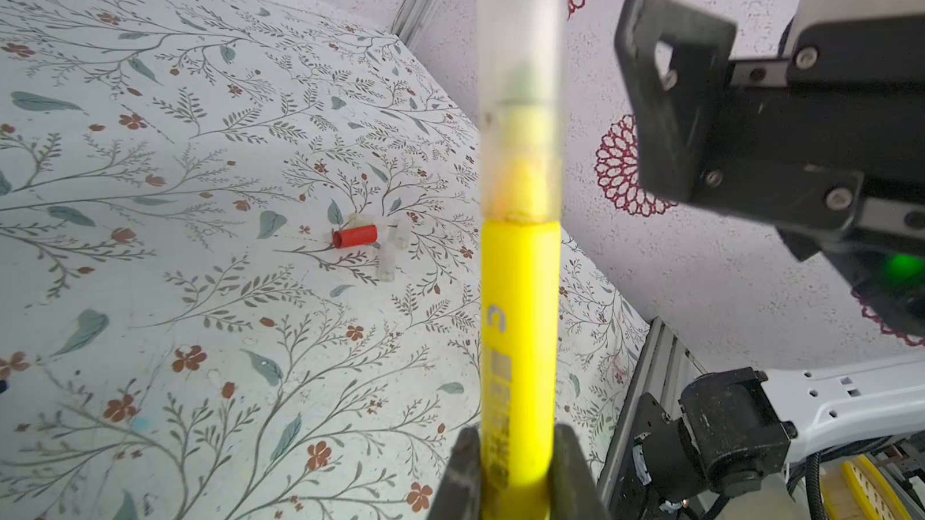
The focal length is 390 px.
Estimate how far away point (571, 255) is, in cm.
64.5
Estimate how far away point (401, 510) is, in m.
0.258
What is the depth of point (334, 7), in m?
0.678
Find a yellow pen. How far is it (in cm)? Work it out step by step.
Location: (515, 447)
Edges: (482, 275), (558, 277)
Span in the image = sqrt((558 - 482)^2 + (277 - 275)^2) = 76 px
Physical span: about 1.4 cm
Distance from the camera = focal length * physical span / span in the image = 390 * 1.4 / 76 = 7.2 cm
